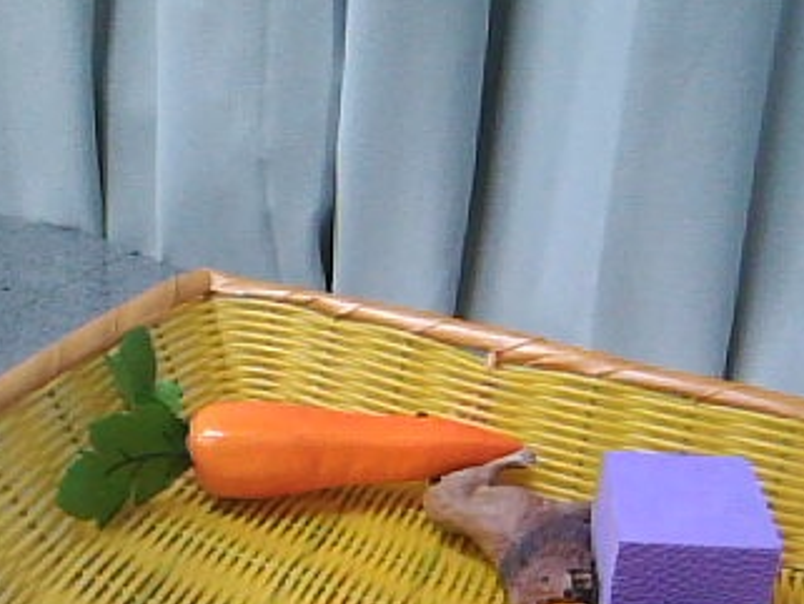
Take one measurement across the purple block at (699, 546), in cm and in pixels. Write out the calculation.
True size ≈ 7.0 cm
Edge pixels: (592, 529), (780, 560)
Size in the image = √((780 − 592)² + (560 − 529)²) = 191 px
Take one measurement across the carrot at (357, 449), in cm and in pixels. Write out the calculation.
True size ≈ 13.7 cm
Edge pixels: (189, 449), (517, 449)
Size in the image = 517 − 189 = 328 px
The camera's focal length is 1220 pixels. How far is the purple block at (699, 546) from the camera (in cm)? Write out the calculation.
Depth = focal length × true size ÷ size in the image = 1220 × 7.0 ÷ 191 = 44.7 cm
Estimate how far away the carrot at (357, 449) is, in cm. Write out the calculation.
Depth = focal length × true size ÷ size in the image = 1220 × 13.7 ÷ 328 = 51.0 cm
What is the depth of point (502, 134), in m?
0.686
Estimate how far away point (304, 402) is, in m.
0.568
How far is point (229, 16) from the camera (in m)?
0.652
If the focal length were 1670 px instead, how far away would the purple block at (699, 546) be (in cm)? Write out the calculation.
Depth = focal length × true size ÷ size in the image = 1670 × 7.0 ÷ 191 = 61.2 cm
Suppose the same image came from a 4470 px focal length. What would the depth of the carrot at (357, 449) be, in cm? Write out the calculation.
Depth = focal length × true size ÷ size in the image = 4470 × 13.7 ÷ 328 = 186.7 cm
